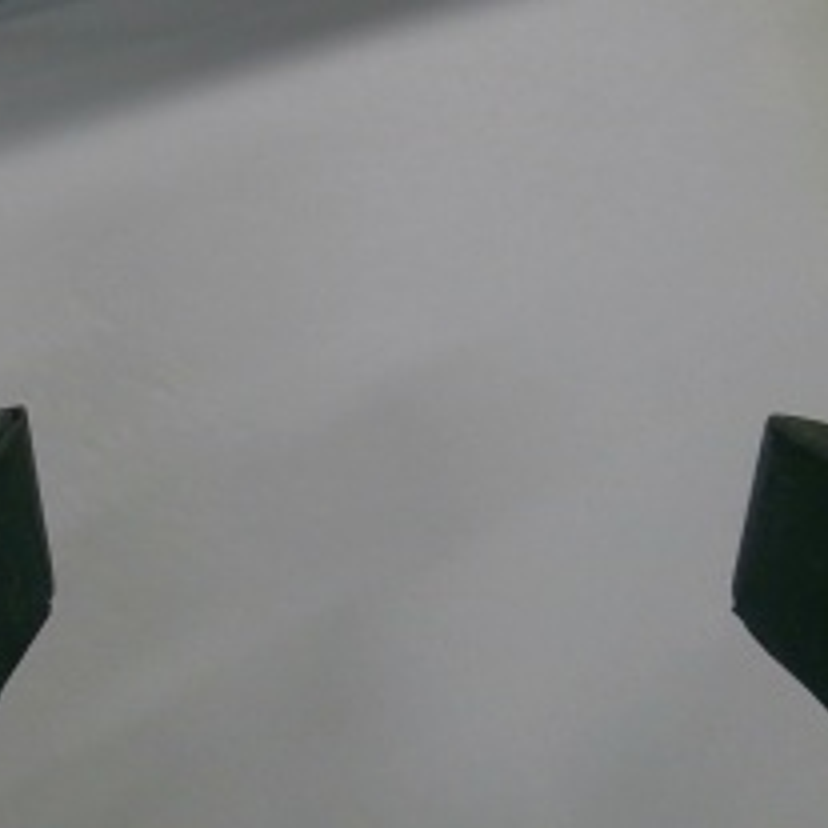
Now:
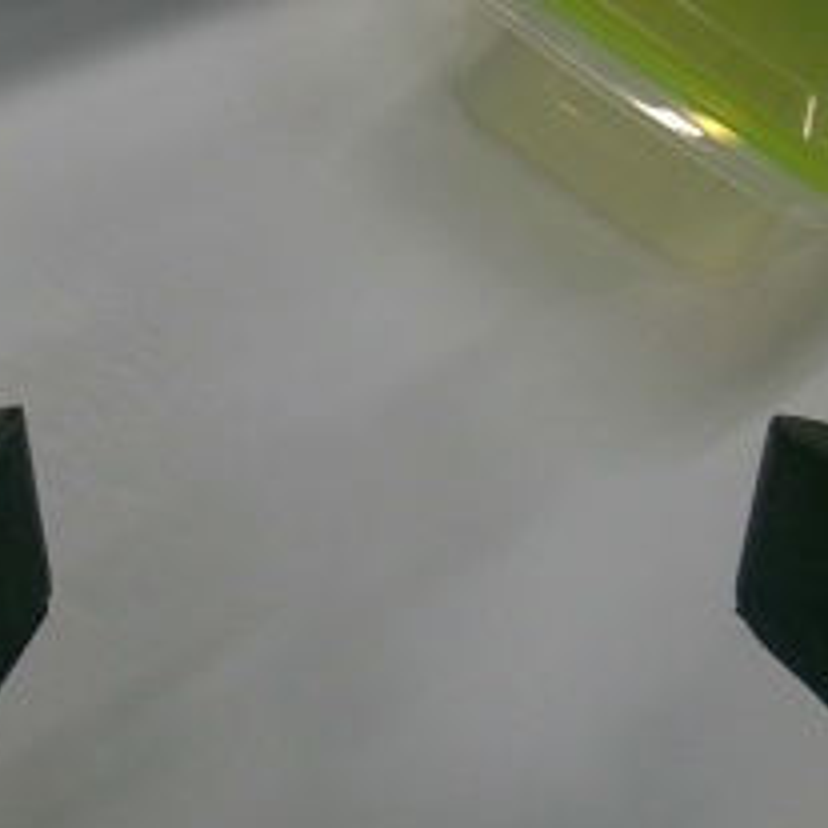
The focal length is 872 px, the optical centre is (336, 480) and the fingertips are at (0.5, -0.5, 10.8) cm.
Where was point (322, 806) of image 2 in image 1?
[320, 807]
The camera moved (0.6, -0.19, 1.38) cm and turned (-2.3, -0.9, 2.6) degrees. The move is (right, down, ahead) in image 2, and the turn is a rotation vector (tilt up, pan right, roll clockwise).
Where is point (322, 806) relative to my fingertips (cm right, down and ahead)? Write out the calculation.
Same point in image 1: (320, 807)
Lens distortion: small
Without the rotation = (320, 807) rotated by (2.3, 0.9, -2.6) degrees = (348, 768)
Shift in y = 768 - 806 = -38 px
Pixels from centre = 768 - 480 = 288 px
Depth = (focal length * move down - pixels from centre * move ahead) / shift = (872 * (-0.19) - 288 * 1.38) / (-38) = (-165.68 - 397.44) / (-38) = -563.12 / (-38) = 14.8 cm
Right of the camera = (x - centre x) * depth / focal length = (322 - 336) * 14.8 / 872 = -0.2 cm
Down from the camera = (y - centre y) * depth / focal length = (806 - 480) * 14.8 / 872 = 5.5 cm
From the fingertips = (right, down, depth) - fingertips = (-0.2, 5.5, 14.8) - (0.5, -0.5, 10.8) = (-0.7, 6.0, 4.0) cm
Between the fingers? no
